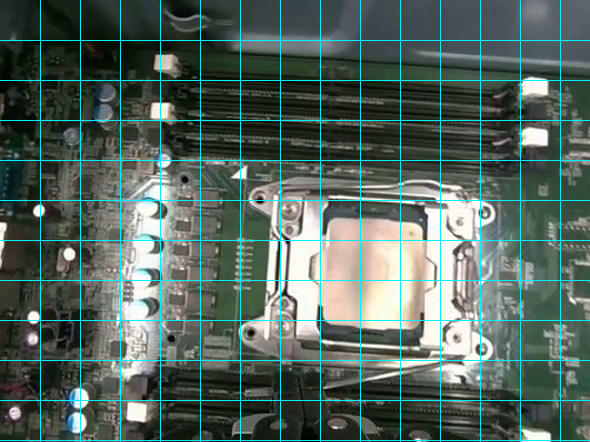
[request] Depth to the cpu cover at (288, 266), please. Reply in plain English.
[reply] I'd estimate 7 inches.
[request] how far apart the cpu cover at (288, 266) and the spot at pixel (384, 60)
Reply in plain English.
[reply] About 4 inches.
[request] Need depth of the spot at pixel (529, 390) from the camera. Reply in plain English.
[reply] About 8 inches.
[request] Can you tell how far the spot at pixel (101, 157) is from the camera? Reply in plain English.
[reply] It's 8 inches away.
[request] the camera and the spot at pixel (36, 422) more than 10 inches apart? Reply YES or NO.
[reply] NO
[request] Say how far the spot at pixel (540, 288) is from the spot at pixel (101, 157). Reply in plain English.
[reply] I'd say 8 inches.
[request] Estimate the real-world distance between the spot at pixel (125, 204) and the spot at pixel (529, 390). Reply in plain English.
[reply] approx 7 inches
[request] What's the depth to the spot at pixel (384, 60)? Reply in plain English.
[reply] 8 inches or so.
